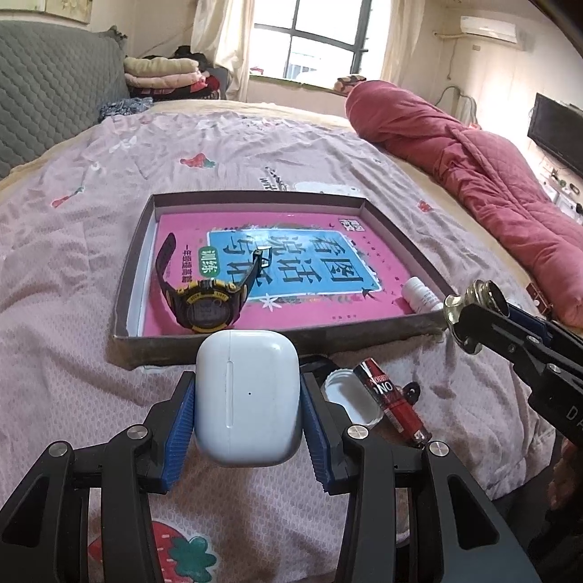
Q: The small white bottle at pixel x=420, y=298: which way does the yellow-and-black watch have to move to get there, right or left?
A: right
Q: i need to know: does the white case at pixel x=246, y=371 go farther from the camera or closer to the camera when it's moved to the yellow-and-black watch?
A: farther
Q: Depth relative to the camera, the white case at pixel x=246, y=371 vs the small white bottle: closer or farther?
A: closer
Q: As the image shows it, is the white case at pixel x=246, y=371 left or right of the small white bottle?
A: left
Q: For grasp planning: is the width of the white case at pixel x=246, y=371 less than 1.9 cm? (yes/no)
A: no
